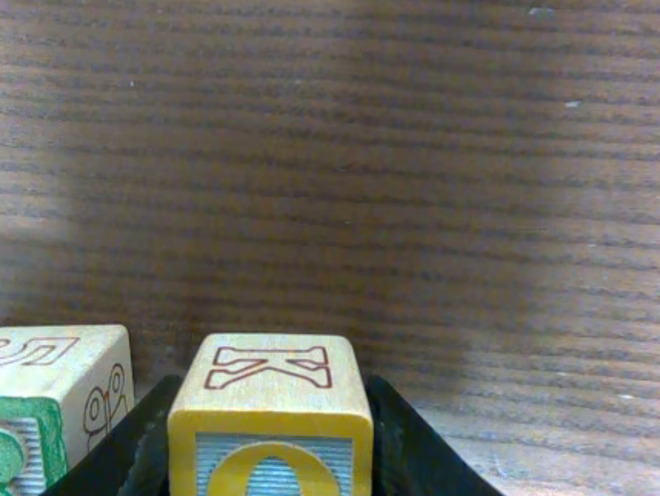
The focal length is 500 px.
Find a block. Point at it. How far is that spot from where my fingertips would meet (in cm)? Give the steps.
Where the fingertips would meet: pixel (261, 405), depth ≈ 9.5 cm
Block: pixel (271, 418), depth ≈ 6.9 cm
Ahead = object depth − fingertip depth = 6.9 − 9.5 = -2.6 cm
Right of the fingertips ≈ 0.2 cm
Down from the fingertips ≈ -0.8 cm
Straight-line distance = √(ahead² + right² + down²) = √((-2.6)² + 0.2² + (-0.8)²) = 2.7 cm
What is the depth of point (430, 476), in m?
0.061
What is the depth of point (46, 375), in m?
0.079
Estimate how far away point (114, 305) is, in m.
0.101
